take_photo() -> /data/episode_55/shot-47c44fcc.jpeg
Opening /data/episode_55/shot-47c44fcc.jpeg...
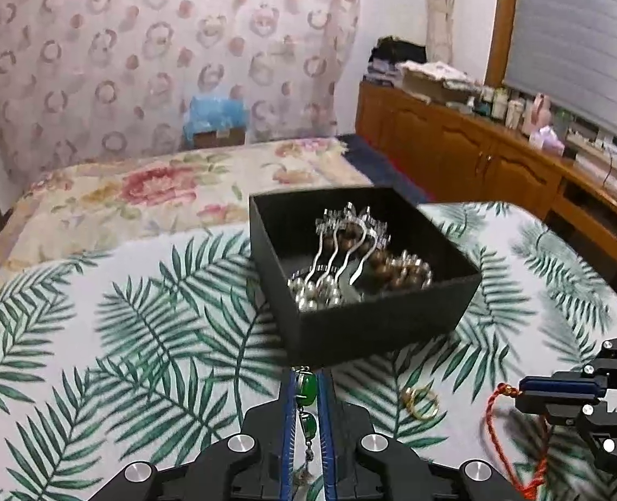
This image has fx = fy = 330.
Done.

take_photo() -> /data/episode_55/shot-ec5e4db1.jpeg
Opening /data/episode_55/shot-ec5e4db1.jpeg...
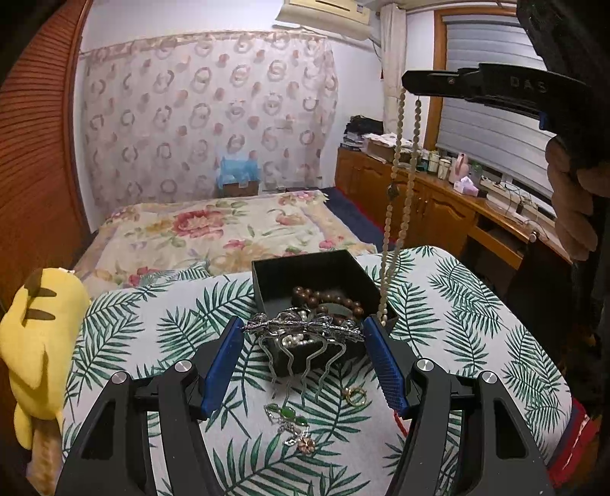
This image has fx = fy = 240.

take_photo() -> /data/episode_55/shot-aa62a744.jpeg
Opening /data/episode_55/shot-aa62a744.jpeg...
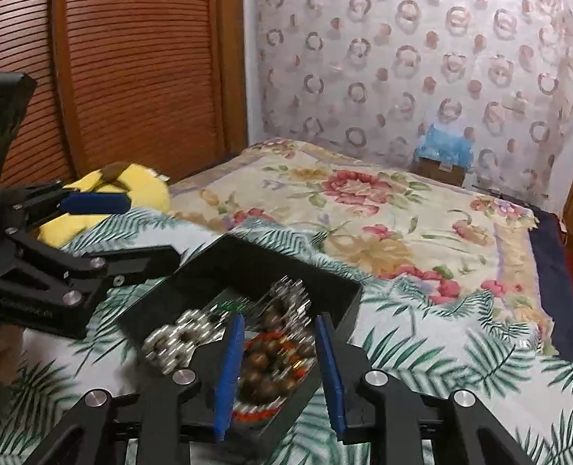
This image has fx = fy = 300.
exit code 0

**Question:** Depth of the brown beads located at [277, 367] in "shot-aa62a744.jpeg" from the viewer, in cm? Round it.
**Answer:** 18 cm

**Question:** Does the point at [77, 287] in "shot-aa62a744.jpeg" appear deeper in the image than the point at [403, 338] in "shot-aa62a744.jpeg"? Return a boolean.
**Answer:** False

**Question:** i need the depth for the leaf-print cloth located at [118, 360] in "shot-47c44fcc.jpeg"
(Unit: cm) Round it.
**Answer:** 18 cm

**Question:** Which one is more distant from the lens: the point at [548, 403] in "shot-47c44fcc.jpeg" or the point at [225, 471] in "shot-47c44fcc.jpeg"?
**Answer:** The point at [548, 403] in "shot-47c44fcc.jpeg"

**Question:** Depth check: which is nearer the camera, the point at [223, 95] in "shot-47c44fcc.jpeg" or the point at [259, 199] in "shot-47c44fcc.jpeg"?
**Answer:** The point at [259, 199] in "shot-47c44fcc.jpeg"

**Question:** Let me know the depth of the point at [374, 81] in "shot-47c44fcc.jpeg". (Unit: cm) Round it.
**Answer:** 202 cm

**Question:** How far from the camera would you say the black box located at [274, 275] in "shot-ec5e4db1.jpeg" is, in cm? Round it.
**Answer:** 29 cm

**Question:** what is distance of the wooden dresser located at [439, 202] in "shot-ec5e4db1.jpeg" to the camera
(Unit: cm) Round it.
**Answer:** 128 cm

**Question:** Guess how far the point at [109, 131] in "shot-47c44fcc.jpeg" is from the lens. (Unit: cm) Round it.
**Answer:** 163 cm

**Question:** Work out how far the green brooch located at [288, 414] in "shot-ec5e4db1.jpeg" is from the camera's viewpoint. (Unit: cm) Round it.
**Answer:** 17 cm

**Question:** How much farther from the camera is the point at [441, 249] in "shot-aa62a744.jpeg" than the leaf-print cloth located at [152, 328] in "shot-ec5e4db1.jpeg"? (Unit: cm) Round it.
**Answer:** 54 cm

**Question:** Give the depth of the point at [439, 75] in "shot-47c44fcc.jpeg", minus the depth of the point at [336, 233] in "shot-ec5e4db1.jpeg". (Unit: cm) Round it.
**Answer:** 39 cm

